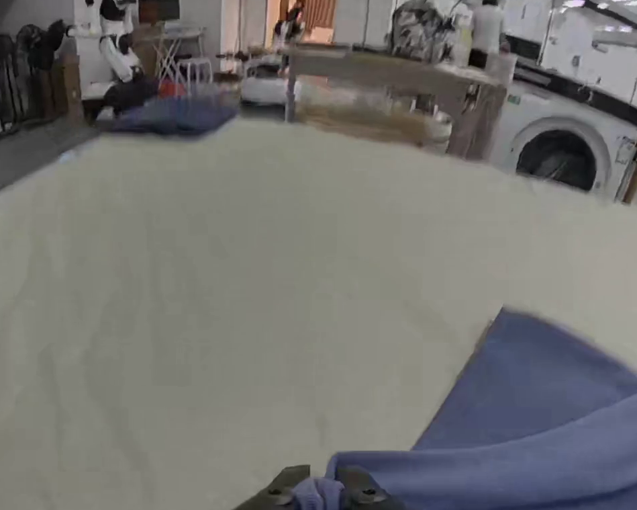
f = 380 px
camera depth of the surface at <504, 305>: 42.5 cm
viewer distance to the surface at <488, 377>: 32.7 cm
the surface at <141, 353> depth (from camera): 30.9 cm
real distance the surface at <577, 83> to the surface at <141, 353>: 157.9 cm
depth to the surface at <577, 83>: 113.8 cm
